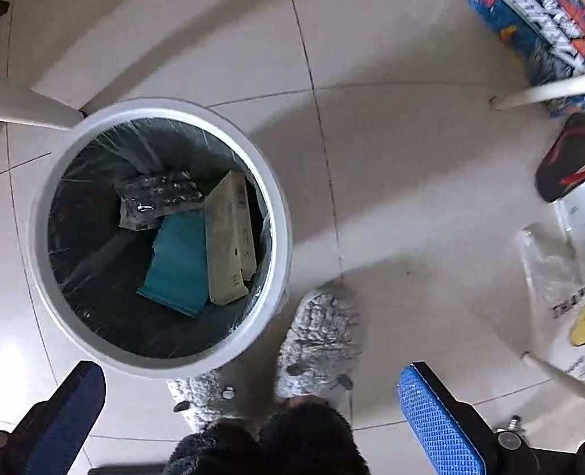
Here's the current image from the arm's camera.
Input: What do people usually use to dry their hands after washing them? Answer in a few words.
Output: A towel
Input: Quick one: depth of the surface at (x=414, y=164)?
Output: ~531mm
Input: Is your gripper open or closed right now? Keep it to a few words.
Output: It's open
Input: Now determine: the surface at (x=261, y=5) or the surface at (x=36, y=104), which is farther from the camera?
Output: The surface at (x=261, y=5)
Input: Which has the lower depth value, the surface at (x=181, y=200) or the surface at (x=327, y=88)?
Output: The surface at (x=181, y=200)
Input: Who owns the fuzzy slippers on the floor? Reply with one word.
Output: Unknown
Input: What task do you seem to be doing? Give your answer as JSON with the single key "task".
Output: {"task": "putting rubbish into a bin, or taking it out"}
